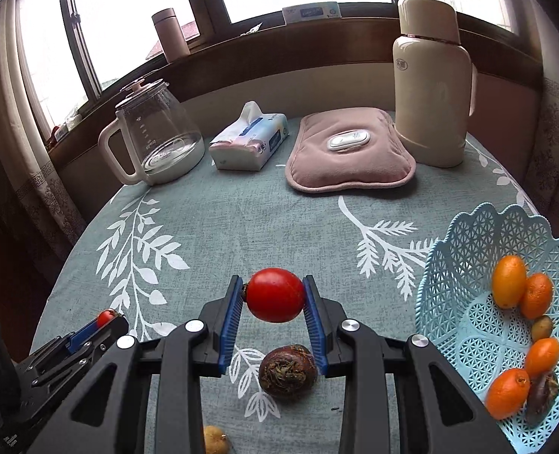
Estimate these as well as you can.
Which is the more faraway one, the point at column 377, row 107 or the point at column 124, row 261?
the point at column 377, row 107

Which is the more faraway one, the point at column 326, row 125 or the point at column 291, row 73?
the point at column 291, row 73

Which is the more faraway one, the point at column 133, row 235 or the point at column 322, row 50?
the point at column 322, row 50

